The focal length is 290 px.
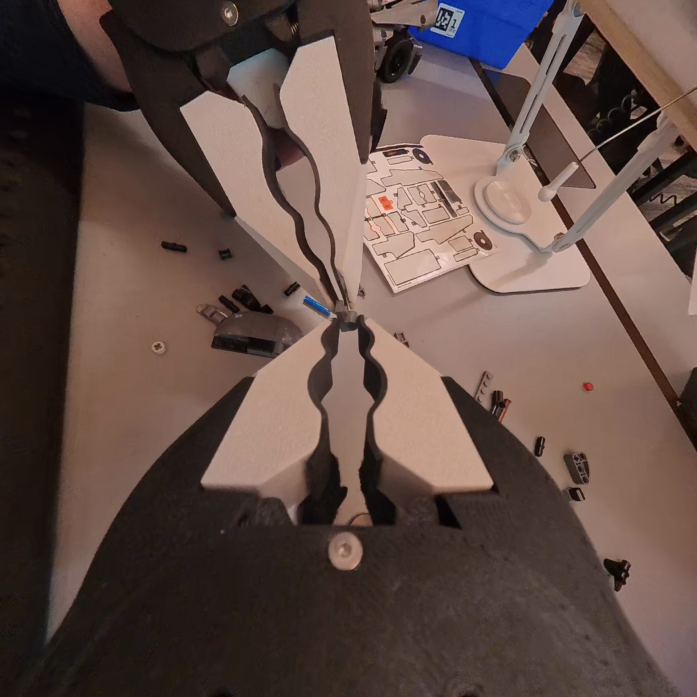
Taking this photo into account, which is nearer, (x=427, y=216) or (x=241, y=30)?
(x=241, y=30)

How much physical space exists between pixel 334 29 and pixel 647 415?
0.392 meters

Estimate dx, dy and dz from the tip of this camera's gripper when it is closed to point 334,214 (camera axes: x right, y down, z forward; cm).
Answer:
(-0.7, -4.4, -2.5)

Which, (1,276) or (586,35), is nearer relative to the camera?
(1,276)

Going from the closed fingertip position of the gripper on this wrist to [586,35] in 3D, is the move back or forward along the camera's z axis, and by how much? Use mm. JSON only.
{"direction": "forward", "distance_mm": 1543}

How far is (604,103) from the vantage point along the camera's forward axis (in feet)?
5.255

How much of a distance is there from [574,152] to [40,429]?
0.688m

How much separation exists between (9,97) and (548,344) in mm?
479

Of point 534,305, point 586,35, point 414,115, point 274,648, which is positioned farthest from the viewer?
point 586,35

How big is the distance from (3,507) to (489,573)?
0.204 m

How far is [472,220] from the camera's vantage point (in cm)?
32.2

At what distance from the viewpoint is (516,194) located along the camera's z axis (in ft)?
1.141

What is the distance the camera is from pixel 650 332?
336 millimetres

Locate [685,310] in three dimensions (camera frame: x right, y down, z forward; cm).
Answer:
(42.9, -4.9, 37.2)

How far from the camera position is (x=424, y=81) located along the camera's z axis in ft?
1.357

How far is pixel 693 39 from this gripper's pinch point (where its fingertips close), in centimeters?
24.0

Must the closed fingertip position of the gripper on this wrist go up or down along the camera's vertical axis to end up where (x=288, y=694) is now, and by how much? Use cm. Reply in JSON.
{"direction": "down", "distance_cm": 5.8}

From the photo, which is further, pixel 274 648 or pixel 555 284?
pixel 555 284

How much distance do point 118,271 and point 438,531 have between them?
250mm

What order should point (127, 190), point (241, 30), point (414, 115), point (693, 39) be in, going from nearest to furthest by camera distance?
point (241, 30) → point (693, 39) → point (127, 190) → point (414, 115)

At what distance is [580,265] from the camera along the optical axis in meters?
0.342

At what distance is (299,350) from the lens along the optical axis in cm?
10.6

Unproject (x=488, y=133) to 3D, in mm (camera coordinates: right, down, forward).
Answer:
(196, -301, 408)

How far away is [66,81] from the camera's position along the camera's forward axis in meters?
0.180

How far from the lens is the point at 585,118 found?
1.671 meters

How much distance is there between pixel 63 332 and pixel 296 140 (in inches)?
7.07

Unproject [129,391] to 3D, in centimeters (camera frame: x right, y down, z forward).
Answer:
(-13.5, 2.7, 18.1)
